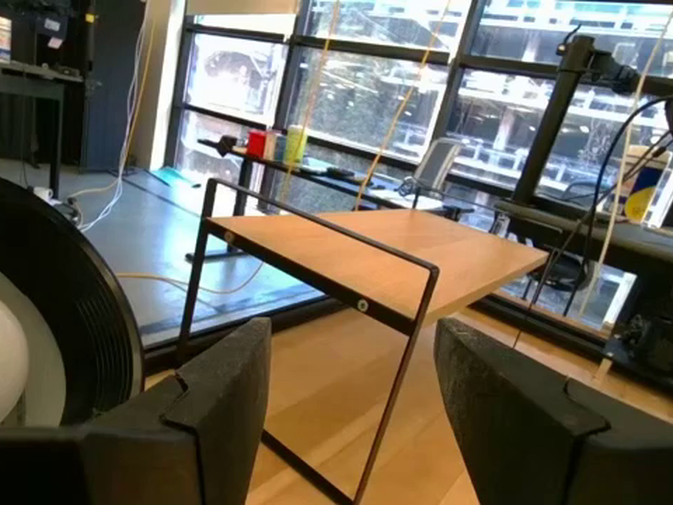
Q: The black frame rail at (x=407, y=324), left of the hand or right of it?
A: Right, I think.
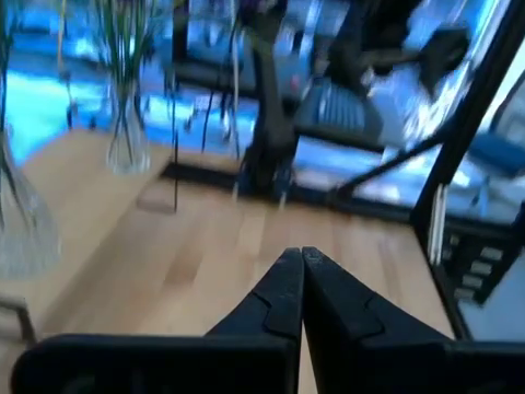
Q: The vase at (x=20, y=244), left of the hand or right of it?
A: Left, I think.
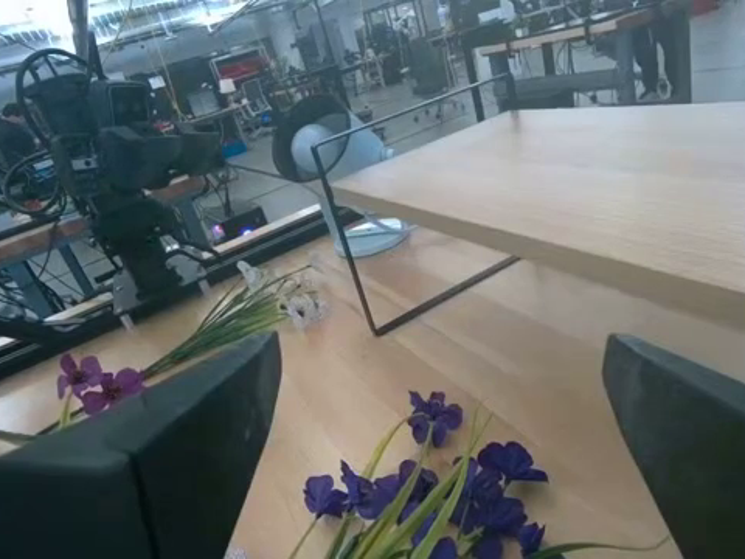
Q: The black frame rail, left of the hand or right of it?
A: Left, I think.
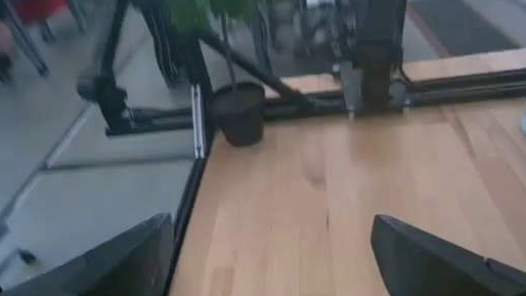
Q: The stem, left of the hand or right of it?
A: Left, I think.
